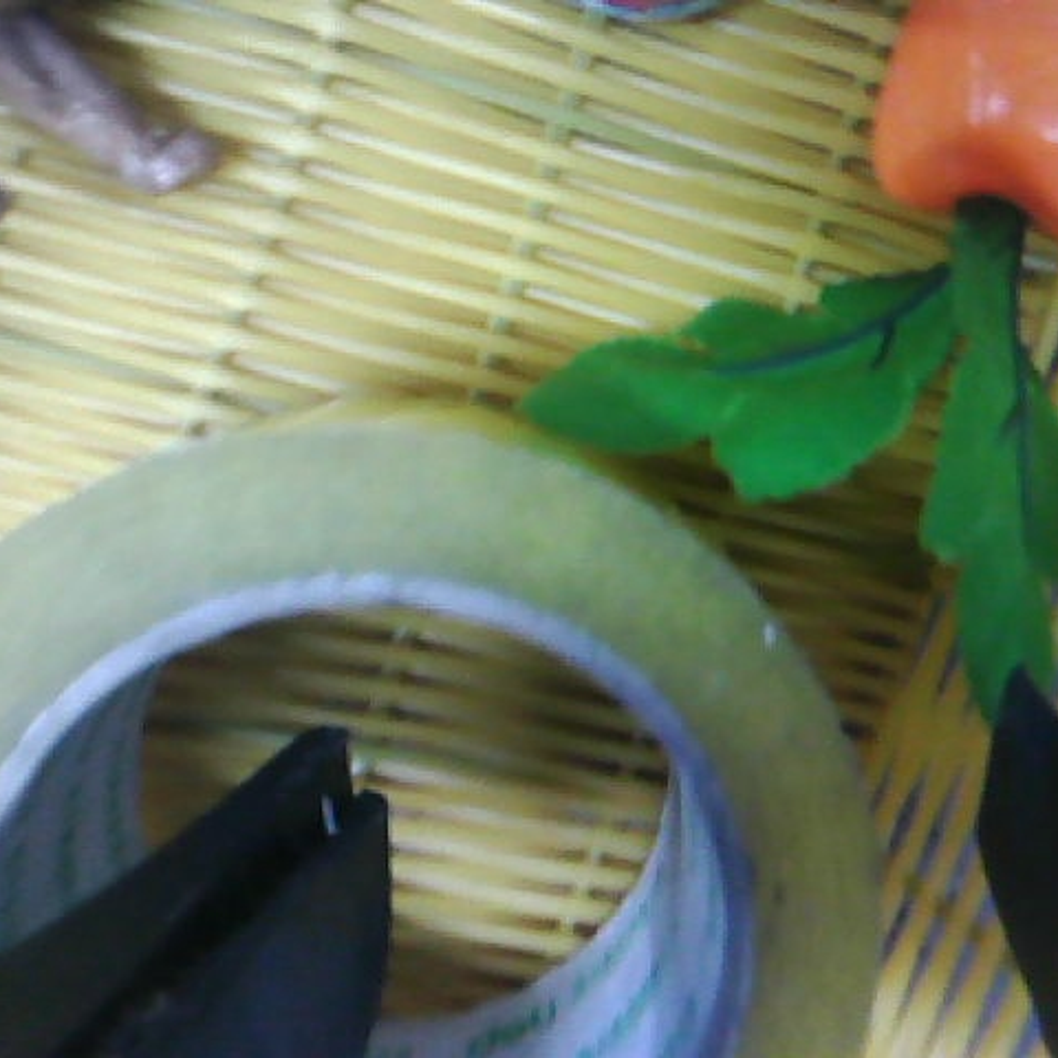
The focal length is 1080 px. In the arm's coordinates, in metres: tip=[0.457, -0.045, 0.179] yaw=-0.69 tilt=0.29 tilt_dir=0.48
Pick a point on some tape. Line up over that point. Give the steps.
Tape: at (739, 948)
Going straight down, the gripper lands at: (684, 801)
Gap right in the image ≈ 0.006 m
Gap up in the image ≈ -0.017 m
Image right, in the arm's axes = (cos(yaw), sin(yaw)) = (cos(-0.69), sin(-0.69)) = (0.771, -0.637)
Image up, in the arm's axes = (-sin(yaw), cos(yaw)) = (0.637, 0.771)
Move = gap right · image right + gap up · image up = 0.006 · (0.771, -0.637) + (-0.017) · (0.637, 0.771) = (-0.006, -0.017) m
New position = tip + move = (0.457, -0.045) + (-0.006, -0.017) = (0.451, -0.062) m
Length of the move = √((-0.006)² + (-0.017)²) = 0.018 m
Lined up before moving (within 0.02 m)? 0.018 < 0.02, so yes
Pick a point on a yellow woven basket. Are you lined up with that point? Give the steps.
Yellow woven basket: at (466, 188)
Going straight down, the gripper lands at: (684, 801)
Gap right in the image ≈ -0.023 m
Gap up in the image ≈ 0.074 m
Image right, in the arm's axes = (cos(yaw), sin(yaw)) = (cos(-0.69), sin(-0.69)) = (0.771, -0.637)
Image up, in the arm's axes = (-sin(yaw), cos(yaw)) = (0.637, 0.771)
Move = gap right · image right + gap up · image up = -0.023 · (0.771, -0.637) + 0.074 · (0.637, 0.771) = (0.029, 0.072) m
New position = tip + move = (0.457, -0.045) + (0.029, 0.072) = (0.486, 0.027) m
Length of the move = √(0.029² + 0.072²) = 0.078 m
Lined up (within 0.02 m)? 0.078 ≥ 0.02, so no
